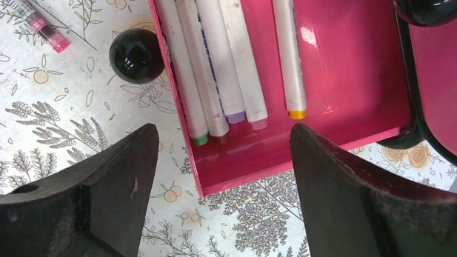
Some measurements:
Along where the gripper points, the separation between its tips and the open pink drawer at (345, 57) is 8cm.
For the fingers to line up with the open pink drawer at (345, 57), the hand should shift 8cm to the right.
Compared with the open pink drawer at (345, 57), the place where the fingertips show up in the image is lower.
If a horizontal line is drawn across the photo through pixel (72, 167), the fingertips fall above it.
